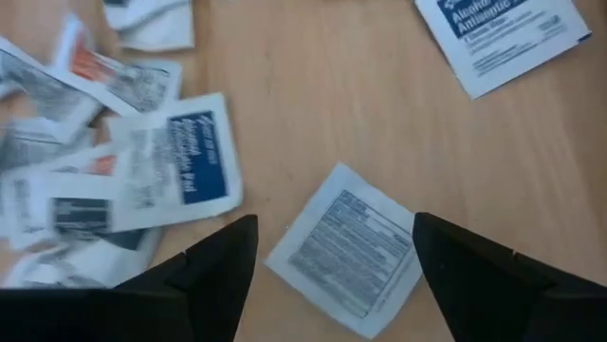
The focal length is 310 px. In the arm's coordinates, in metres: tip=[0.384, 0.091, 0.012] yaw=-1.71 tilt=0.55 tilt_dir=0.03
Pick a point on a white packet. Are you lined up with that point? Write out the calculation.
White packet: at (342, 256)
Where the gripper would land: (335, 224)
Offset right in the picture: about 0.003 m
Offset up in the picture: about -0.013 m
Picture right, in the arm's axes = (cos(yaw), sin(yaw)) = (cos(-1.71), sin(-1.71)) = (-0.139, -0.990)
Picture up, in the arm's axes = (-sin(yaw), cos(yaw)) = (0.990, -0.139)
Move = offset right * picture right + offset up * picture up = 0.003 * (-0.139, -0.990) + (-0.013) * (0.990, -0.139) = (-0.013, -0.001) m
Target = tip + move = (0.384, 0.091) + (-0.013, -0.001) = (0.371, 0.090) m
Distance to move = sqrt((-0.013)^2 + (-0.001)^2) = 0.013 m
Lined up (within 0.02 m)? 0.013 < 0.02, so yes
